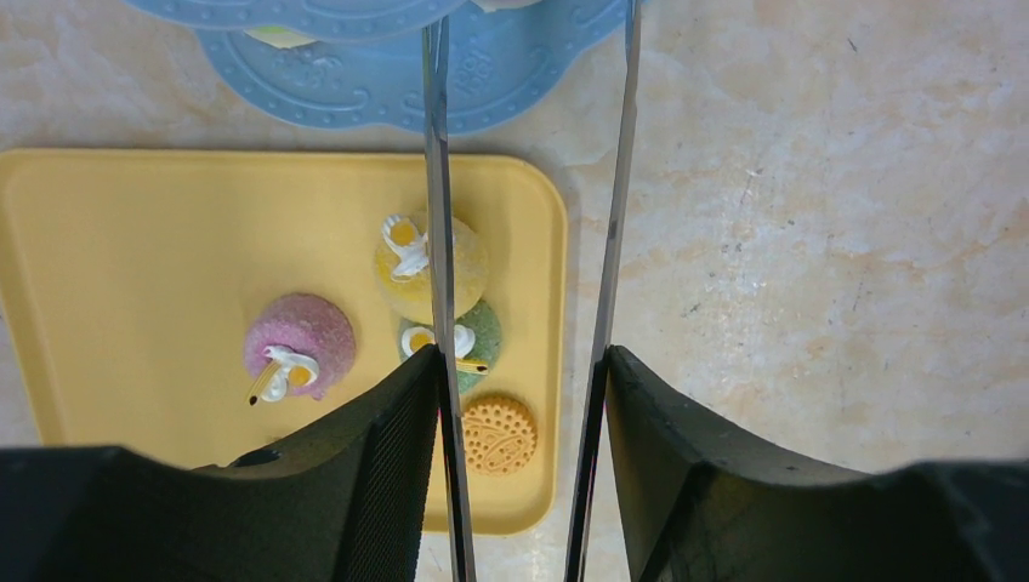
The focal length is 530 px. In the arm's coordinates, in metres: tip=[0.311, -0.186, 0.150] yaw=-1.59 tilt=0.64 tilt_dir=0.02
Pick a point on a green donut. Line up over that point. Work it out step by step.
Green donut: at (481, 320)
Going straight down, the gripper lands at: (530, 271)
Offset right in the image: about -0.025 m
Offset up in the image: about -0.024 m
Image right, in the arm's axes = (cos(yaw), sin(yaw)) = (cos(-1.59), sin(-1.59)) = (-0.019, -1.000)
Image up, in the arm's axes = (-sin(yaw), cos(yaw)) = (1.000, -0.019)
Move = offset right * image right + offset up * image up = -0.025 * (-0.019, -1.000) + (-0.024) * (1.000, -0.019) = (-0.024, 0.025) m
New position = tip + move = (0.311, -0.186) + (-0.024, 0.025) = (0.287, -0.161) m
Distance to move = sqrt((-0.024)^2 + 0.025^2) = 0.035 m
Lined up to begin with (within 0.02 m)? 0.035 >= 0.02, so no
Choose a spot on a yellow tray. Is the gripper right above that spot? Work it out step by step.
Yellow tray: at (159, 241)
Going straight down, the gripper lands at: (530, 271)
Offset right in the image: about -0.200 m
Offset up in the image: about 0.012 m
Image right, in the arm's axes = (cos(yaw), sin(yaw)) = (cos(-1.59), sin(-1.59)) = (-0.019, -1.000)
Image up, in the arm's axes = (-sin(yaw), cos(yaw)) = (1.000, -0.019)
Move = offset right * image right + offset up * image up = -0.200 * (-0.019, -1.000) + 0.012 * (1.000, -0.019) = (0.016, 0.200) m
New position = tip + move = (0.311, -0.186) + (0.016, 0.200) = (0.327, 0.014) m
Distance to move = sqrt(0.016^2 + 0.200^2) = 0.201 m
Lined up (within 0.02 m)? 0.201 >= 0.02, so no
